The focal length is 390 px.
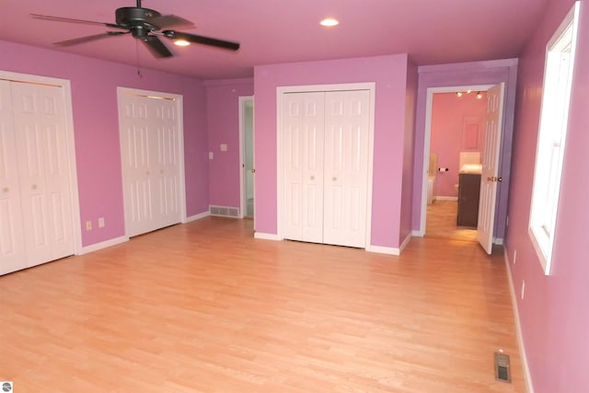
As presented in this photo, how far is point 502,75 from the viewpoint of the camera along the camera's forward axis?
5.20 meters

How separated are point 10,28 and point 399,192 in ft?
14.2

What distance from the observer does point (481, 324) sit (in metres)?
3.15

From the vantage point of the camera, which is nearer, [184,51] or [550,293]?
[550,293]

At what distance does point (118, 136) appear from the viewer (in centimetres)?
538

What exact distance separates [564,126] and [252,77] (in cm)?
531

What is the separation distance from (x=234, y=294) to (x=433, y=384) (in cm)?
196

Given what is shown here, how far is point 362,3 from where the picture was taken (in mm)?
2859

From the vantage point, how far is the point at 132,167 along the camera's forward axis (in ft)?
18.7

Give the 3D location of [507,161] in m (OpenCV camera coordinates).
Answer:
(2.83, -0.46, 5.23)

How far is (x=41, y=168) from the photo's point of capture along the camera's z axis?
4.45 meters

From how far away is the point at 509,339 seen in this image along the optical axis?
2.92m

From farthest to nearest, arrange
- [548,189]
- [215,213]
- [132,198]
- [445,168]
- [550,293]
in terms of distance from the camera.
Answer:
[445,168] → [215,213] → [132,198] → [548,189] → [550,293]

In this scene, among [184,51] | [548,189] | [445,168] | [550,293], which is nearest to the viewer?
[550,293]

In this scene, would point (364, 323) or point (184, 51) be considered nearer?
point (364, 323)

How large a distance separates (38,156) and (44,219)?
720 mm

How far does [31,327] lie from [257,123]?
354 centimetres

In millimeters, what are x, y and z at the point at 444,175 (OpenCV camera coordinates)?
(3448, -485, 9016)

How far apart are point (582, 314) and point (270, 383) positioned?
169 cm

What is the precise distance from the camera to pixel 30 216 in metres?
4.40

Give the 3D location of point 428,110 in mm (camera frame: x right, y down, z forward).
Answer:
(1920, -1227, 5641)

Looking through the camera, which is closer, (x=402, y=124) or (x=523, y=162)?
(x=523, y=162)

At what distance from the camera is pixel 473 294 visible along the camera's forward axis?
3748 mm
